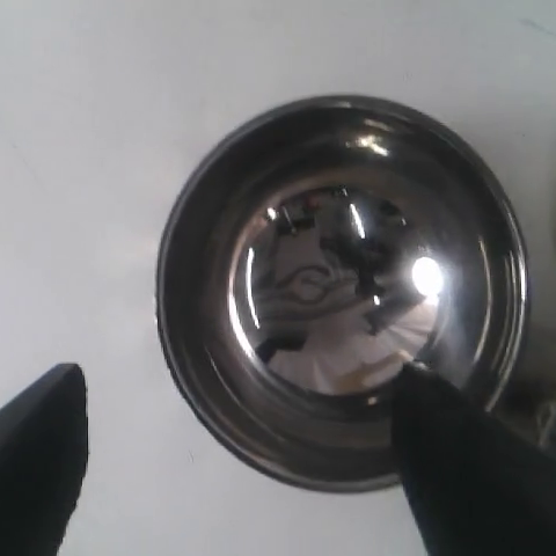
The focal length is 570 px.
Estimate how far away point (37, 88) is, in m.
0.229
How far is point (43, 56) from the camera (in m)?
0.230
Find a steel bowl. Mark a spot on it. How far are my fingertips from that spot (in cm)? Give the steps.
Where the fingertips would meet: pixel (242, 404), depth ≈ 12.0 cm
Steel bowl: pixel (343, 246), depth ≈ 19.2 cm
Ahead = object depth − fingertip depth = 19.2 − 12.0 = 7.2 cm
Right of the fingertips ≈ 3.5 cm
Down from the fingertips ≈ -3.4 cm
Straight-line distance = √(ahead² + right² + down²) = √(7.2² + 3.5² + (-3.4)²) = 8.7 cm
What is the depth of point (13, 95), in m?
0.228
